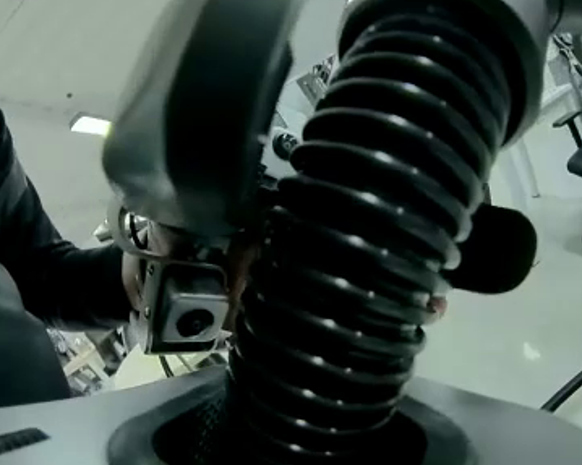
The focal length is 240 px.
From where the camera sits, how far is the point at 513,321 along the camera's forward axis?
87.7 cm

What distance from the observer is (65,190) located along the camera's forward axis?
3008 millimetres

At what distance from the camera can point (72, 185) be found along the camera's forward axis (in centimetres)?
304.2

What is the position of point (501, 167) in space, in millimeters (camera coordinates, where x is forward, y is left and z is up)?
(975, -1030, 329)

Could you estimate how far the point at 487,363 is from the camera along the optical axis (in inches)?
31.61

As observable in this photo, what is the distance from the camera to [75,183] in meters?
3.07

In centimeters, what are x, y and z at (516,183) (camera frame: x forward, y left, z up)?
(95.7, -110.9, 25.2)

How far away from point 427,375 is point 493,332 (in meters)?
0.38

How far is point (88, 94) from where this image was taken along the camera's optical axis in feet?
6.02

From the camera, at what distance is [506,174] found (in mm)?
968

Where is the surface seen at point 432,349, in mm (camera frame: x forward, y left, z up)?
(1061, -710, -581)

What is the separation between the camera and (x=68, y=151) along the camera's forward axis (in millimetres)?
2448

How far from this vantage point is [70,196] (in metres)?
3.23
